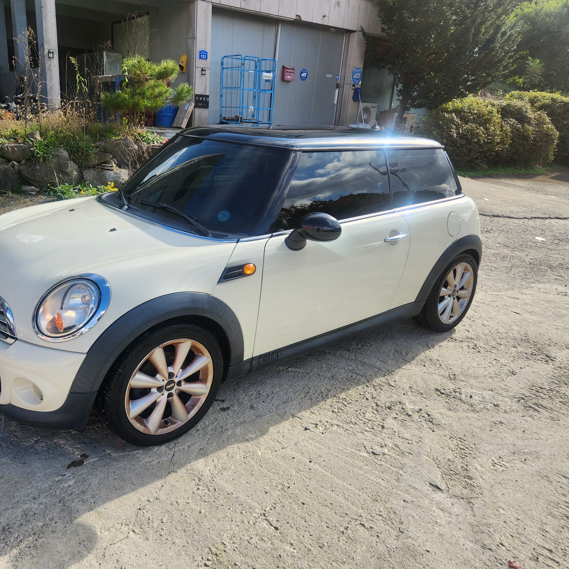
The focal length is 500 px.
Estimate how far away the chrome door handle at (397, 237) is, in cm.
307.0
